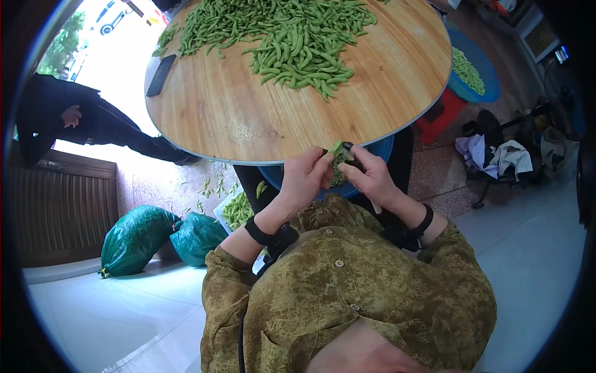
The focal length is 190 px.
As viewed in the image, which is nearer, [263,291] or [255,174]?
[263,291]

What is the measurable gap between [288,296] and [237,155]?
29.8 cm

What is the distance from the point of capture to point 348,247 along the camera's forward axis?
267 millimetres

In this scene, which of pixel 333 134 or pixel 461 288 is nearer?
pixel 461 288

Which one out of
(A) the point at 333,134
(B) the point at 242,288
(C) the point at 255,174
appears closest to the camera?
(B) the point at 242,288

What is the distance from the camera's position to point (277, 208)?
30.7 centimetres

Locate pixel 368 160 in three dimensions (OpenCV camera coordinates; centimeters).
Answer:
(11.0, -3.2, 29.7)

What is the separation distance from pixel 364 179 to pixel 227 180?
110.0cm

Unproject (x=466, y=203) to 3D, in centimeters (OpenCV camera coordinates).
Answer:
(121.9, 17.6, 100.4)

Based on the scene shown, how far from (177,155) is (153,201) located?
23.24 inches

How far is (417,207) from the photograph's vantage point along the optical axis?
0.305m

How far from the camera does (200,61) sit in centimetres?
43.2

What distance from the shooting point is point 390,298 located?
6.73 inches

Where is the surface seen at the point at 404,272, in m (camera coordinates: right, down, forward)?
(0.132, 0.118, 0.197)

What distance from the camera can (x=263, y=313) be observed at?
6.78 inches

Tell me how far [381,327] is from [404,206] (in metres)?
0.228

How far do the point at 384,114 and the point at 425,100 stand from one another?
0.126 metres

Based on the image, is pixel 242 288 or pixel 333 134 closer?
pixel 242 288

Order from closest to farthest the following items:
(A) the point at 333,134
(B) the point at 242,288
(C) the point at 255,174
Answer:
(B) the point at 242,288 → (A) the point at 333,134 → (C) the point at 255,174

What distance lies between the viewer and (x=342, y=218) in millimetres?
405

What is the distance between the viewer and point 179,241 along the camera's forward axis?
986mm

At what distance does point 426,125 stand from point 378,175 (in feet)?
3.348

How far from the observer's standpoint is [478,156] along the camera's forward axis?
2.403ft
